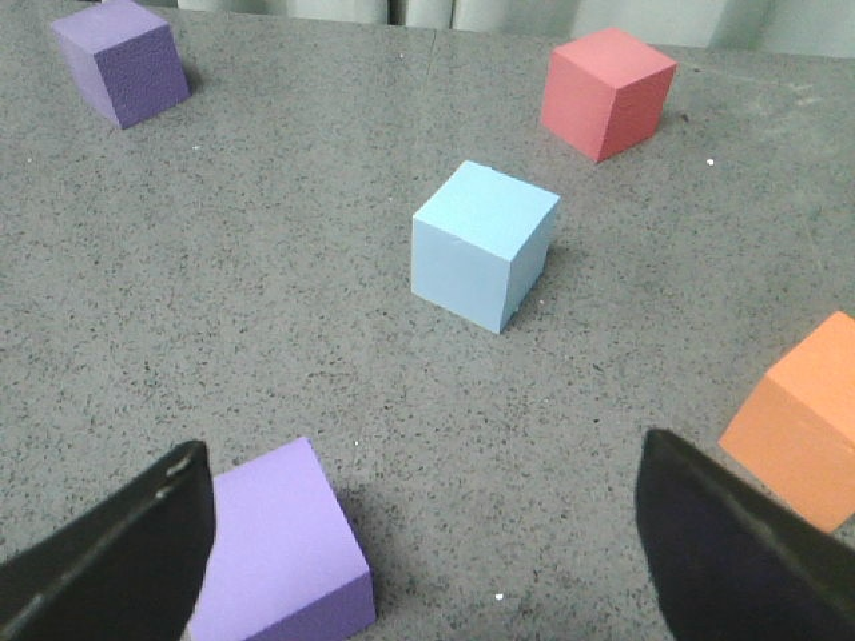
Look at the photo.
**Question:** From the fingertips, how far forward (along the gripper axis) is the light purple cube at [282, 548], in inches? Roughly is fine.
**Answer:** 4 in

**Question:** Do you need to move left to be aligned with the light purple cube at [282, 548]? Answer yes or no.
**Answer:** Yes

